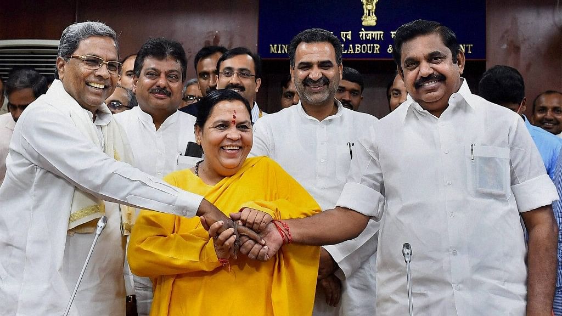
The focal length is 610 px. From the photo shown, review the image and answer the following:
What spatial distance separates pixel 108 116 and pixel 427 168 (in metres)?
1.46

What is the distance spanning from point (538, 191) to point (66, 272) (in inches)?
75.0

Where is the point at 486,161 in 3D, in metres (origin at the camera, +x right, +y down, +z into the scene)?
(0.83, 0.01, 2.44)

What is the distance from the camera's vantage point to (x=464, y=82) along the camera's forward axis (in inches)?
104

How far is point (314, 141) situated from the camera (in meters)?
3.26

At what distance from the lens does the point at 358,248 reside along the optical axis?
3.09 meters

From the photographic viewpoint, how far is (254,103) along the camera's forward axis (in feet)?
14.2

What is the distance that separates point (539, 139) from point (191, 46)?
14.7ft

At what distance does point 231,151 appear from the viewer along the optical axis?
2611 millimetres

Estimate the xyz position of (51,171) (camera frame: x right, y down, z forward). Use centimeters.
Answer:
(-92, 5, 244)

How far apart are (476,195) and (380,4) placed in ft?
15.8

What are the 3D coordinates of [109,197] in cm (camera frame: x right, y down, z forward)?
(-68, 16, 239)

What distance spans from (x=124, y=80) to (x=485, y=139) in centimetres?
340

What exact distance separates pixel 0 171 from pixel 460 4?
501cm

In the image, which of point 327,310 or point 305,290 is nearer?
point 305,290

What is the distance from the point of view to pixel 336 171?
125 inches

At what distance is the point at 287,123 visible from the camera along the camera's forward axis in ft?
10.9

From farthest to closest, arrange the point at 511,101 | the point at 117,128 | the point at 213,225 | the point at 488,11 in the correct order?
the point at 488,11
the point at 511,101
the point at 117,128
the point at 213,225

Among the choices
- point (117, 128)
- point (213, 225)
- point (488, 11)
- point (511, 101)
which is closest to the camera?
point (213, 225)

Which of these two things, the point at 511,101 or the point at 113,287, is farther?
the point at 511,101

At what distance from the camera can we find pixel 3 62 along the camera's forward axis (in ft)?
24.0

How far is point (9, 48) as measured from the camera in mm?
7301

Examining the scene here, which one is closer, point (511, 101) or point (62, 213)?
point (62, 213)
